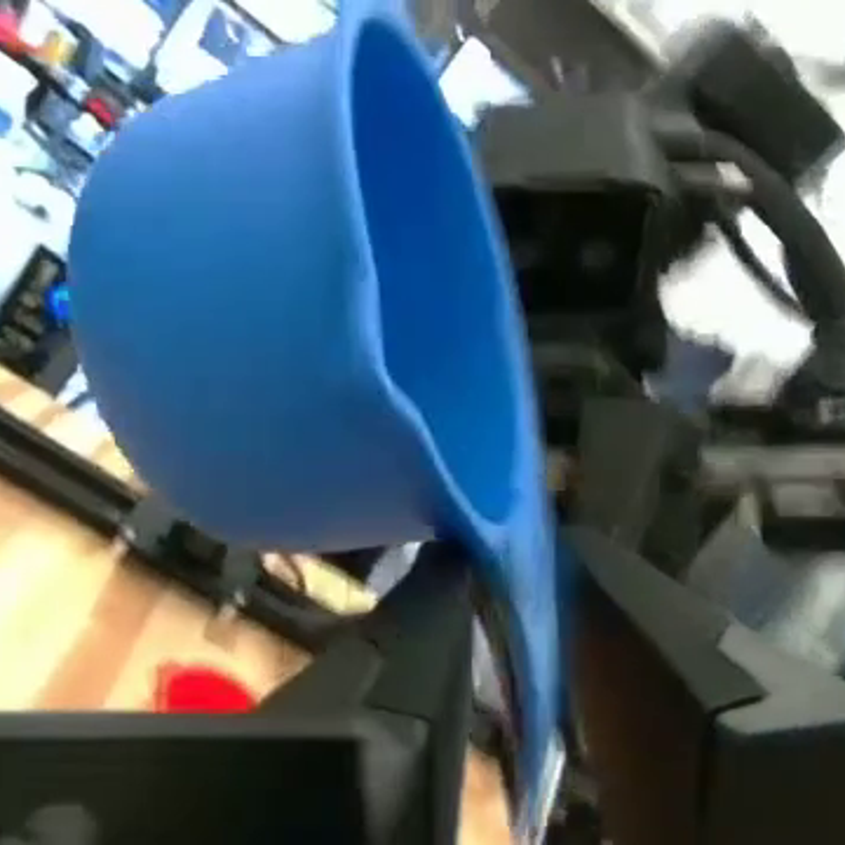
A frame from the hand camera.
Operator: Estimate the vertical offset, in the tool frame, from the end-effector axis to the bowl near [280, 306].
Robot: Target offset 4.0 cm up.
Operator: side-to-side offset of the bowl near [280, 306] from fingertips
Robot: 2.8 cm left, more or less.
